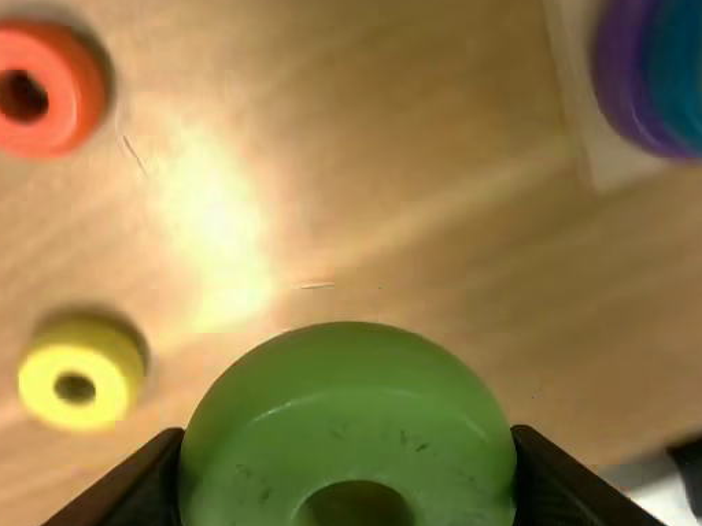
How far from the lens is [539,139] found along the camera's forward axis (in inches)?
8.15

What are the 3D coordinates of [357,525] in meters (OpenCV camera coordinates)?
(0.001, 0.044, 0.090)

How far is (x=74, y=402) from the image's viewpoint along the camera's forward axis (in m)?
0.221

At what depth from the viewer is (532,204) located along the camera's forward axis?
21.9 centimetres

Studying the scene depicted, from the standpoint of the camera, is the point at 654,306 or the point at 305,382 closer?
the point at 305,382

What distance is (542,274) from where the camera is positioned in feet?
0.769

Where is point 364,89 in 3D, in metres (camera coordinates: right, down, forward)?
(0.005, -0.062, 0.193)

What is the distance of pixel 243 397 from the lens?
0.079m

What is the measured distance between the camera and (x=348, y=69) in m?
0.189

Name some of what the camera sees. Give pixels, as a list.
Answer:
- light green ring (347, 437)
- yellow ring (74, 373)

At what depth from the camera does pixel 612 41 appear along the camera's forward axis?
158 mm

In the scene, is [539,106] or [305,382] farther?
[539,106]

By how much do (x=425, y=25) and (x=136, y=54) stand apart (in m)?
0.100

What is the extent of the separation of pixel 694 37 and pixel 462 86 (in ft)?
0.254

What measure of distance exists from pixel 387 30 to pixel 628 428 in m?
0.234

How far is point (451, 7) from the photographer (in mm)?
183

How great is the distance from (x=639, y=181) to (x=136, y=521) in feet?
0.720

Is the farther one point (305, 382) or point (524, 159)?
point (524, 159)
